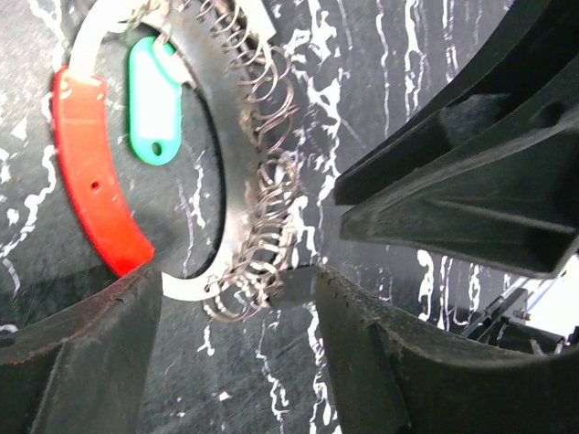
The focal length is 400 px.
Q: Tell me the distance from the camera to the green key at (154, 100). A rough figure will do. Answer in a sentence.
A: The green key at (154, 100) has a depth from the camera of 156mm.
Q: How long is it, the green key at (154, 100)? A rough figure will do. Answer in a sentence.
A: In real life, the green key at (154, 100) is about 43mm long.
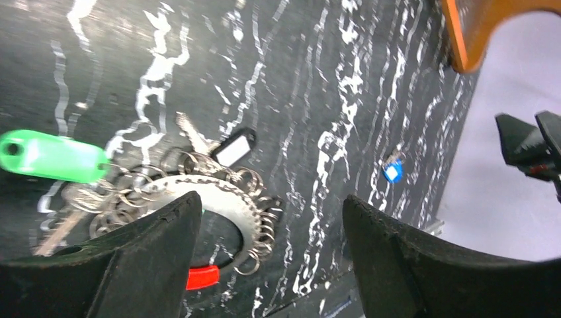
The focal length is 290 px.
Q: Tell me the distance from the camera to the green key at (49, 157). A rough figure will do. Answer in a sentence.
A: The green key at (49, 157) has a depth from the camera of 138mm.
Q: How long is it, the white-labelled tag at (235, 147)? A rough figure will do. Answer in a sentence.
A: In real life, the white-labelled tag at (235, 147) is about 40mm long.
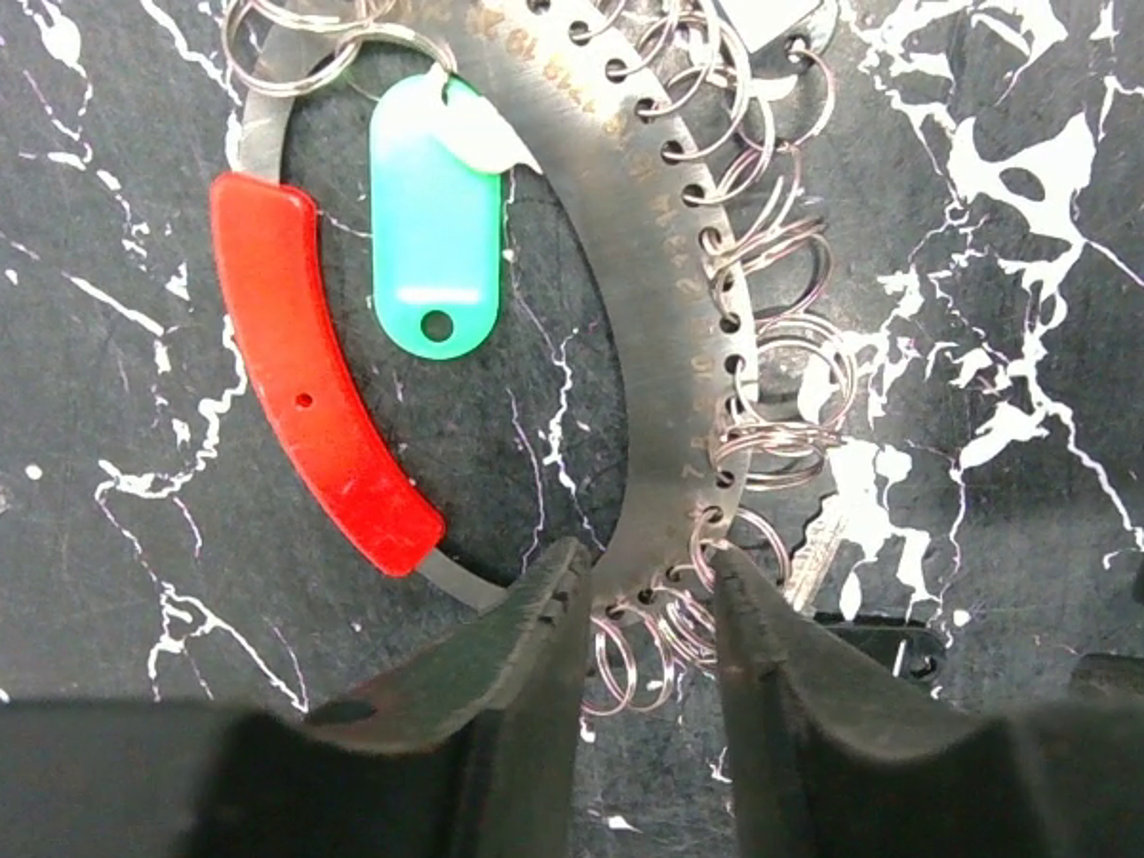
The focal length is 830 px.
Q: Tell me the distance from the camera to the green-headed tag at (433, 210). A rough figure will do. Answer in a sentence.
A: The green-headed tag at (433, 210) has a depth from the camera of 145mm.
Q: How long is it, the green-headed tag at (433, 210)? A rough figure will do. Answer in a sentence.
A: In real life, the green-headed tag at (433, 210) is about 50mm long.
